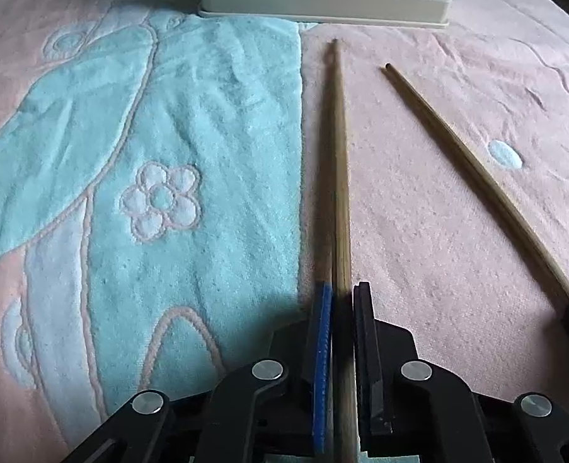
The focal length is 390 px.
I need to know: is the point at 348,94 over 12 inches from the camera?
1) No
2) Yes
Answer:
1
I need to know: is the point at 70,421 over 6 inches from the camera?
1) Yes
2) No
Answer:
2
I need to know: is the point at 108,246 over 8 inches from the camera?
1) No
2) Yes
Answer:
1
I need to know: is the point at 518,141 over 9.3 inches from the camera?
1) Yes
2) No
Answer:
2
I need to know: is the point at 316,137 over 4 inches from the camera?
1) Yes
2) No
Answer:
1
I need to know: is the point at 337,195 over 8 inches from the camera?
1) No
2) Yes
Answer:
1
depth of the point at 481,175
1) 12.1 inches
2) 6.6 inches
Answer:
2
